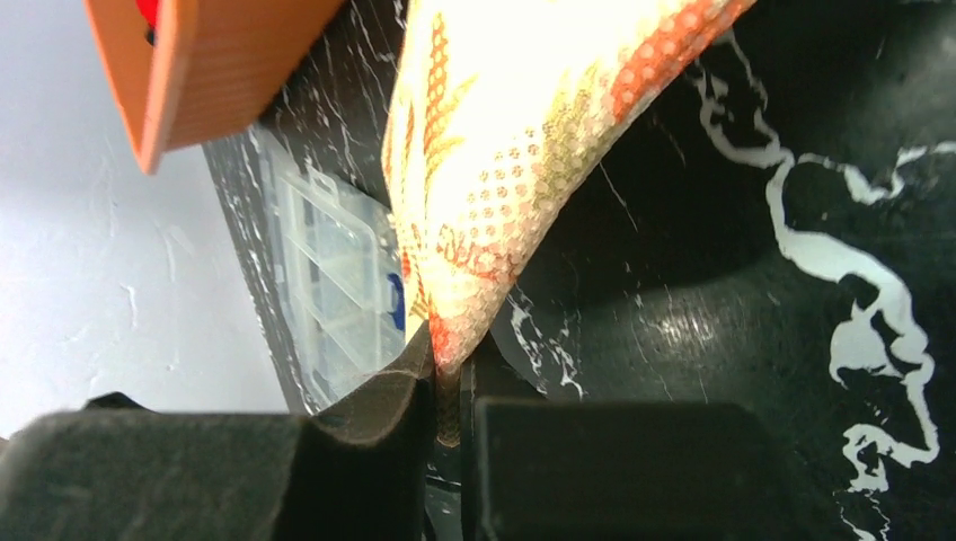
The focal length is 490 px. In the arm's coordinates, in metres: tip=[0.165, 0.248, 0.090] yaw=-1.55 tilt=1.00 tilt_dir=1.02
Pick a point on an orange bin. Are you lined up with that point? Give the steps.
Orange bin: at (207, 106)
Going straight down, the gripper lands at: (613, 273)
Gap right in the picture: about -0.316 m
Gap up in the picture: about 0.050 m
Picture right, in the arm's axes = (cos(yaw), sin(yaw)) = (cos(-1.55), sin(-1.55)) = (0.021, -1.000)
Picture up, in the arm's axes = (-sin(yaw), cos(yaw)) = (1.000, 0.021)
Move = gap right * picture right + gap up * picture up = -0.316 * (0.021, -1.000) + 0.050 * (1.000, 0.021) = (0.043, 0.317) m
New position = tip + move = (0.165, 0.248) + (0.043, 0.317) = (0.208, 0.565) m
Distance to move = sqrt(0.043^2 + 0.317^2) = 0.320 m
Lined up (within 0.02 m)? 0.320 >= 0.02, so no
